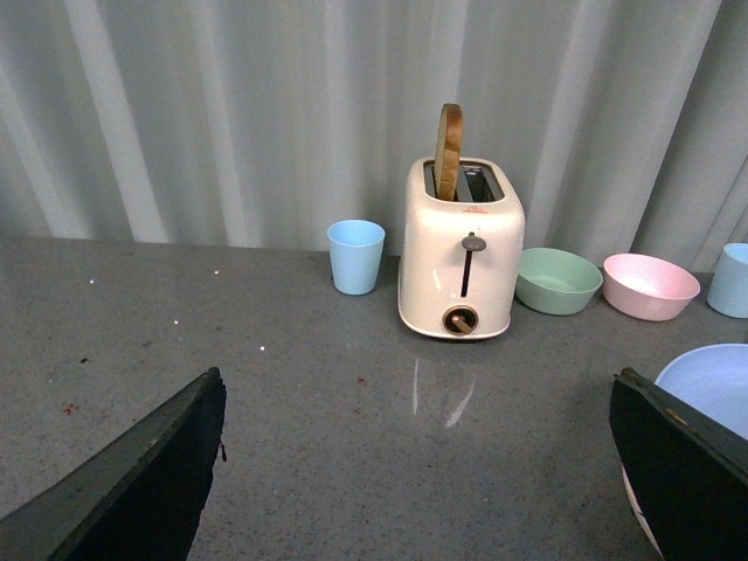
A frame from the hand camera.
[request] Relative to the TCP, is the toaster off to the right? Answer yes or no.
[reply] Yes.
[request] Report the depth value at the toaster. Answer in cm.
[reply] Approximately 49.0 cm.
